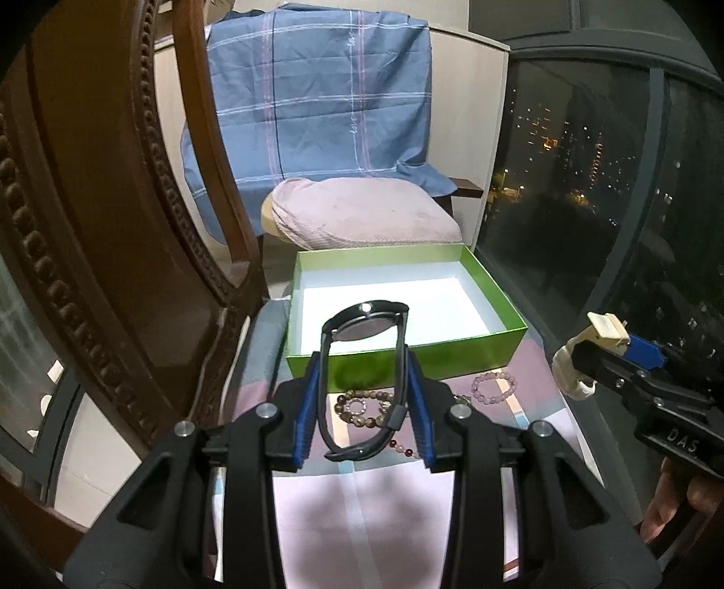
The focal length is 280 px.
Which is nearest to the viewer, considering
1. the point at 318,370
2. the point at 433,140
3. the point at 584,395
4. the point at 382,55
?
the point at 318,370

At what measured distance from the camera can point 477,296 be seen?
403 mm

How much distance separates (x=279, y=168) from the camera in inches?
34.47

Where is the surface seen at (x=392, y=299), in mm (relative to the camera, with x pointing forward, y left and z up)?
(434, -47, -17)

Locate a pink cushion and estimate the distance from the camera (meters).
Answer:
(362, 214), 0.513 meters

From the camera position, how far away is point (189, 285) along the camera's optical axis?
0.208 m

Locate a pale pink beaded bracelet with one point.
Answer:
[495, 385]

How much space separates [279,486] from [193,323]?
173 mm

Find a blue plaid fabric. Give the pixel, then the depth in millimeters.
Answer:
(316, 99), 823 millimeters

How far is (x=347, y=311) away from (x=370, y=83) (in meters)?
1.028

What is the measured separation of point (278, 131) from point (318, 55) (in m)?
0.330

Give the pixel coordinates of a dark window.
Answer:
(587, 158)

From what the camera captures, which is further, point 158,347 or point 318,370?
point 158,347

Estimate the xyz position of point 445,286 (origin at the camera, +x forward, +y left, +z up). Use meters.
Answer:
(0.461, -0.142, 0.003)

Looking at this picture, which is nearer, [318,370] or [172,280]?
[318,370]

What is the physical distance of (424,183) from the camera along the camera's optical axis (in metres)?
0.883

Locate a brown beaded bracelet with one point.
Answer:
(362, 407)

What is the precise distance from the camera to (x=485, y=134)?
0.991 meters

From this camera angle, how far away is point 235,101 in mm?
756

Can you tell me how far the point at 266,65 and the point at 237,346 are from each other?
3.208 feet

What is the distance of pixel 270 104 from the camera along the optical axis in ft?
2.605

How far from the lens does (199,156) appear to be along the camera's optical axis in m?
0.250
